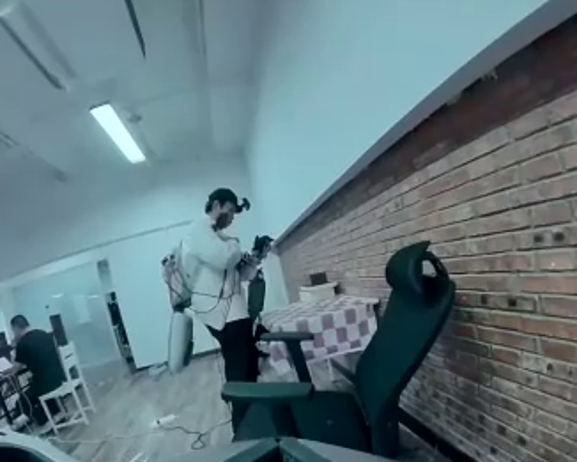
<question>What's the depth to the spot at pixel 407,340, in m? Answer in a sentence.</question>
<answer>The camera sees the spot at pixel 407,340 at a depth of 0.69m.</answer>
<question>quick q: the spot at pixel 142,415 under 4m from the cam? Reply YES or NO.</question>
<answer>YES.</answer>
<question>Please report the distance between the lens and the spot at pixel 338,174. Give it in m. Tell me briefly.</question>
<answer>The camera depth at the spot at pixel 338,174 is 1.39m.</answer>
<question>Distance from the spot at pixel 142,213 to the spot at pixel 407,340, in m? Answer in a sentence.</question>
<answer>distance from the spot at pixel 407,340 to the spot at pixel 142,213 is roughly 4.09m</answer>
